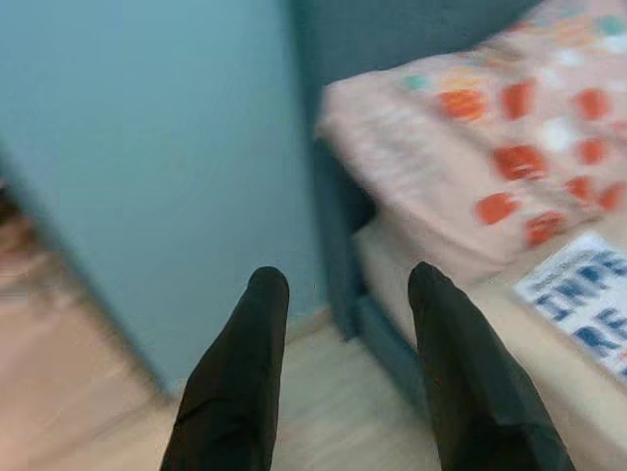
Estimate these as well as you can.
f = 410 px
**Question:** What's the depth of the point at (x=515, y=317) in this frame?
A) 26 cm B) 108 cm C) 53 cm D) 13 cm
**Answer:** C) 53 cm

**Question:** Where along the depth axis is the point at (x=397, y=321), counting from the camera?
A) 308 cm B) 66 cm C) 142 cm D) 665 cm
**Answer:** B) 66 cm

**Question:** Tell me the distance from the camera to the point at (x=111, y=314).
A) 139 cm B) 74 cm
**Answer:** B) 74 cm

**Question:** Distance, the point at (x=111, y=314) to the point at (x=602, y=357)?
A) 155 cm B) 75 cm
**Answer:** B) 75 cm

